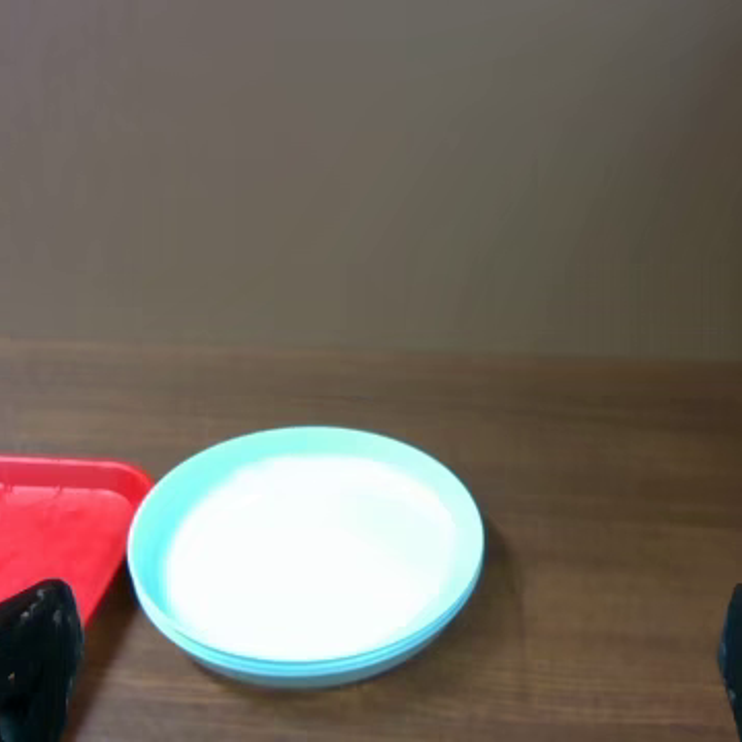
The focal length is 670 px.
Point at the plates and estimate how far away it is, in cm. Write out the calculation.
Position in the image: (308, 553)
Endpoints: (128, 556), (485, 556)
Size in the image = 485 − 128 = 357 px
True size ≈ 17.7 cm
Distance = focal length × true size ÷ size in the image = 670 × 17.7 ÷ 357 = 33.2 cm
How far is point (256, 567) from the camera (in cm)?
34.9
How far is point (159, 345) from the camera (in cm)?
62.1
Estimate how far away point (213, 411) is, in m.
0.516
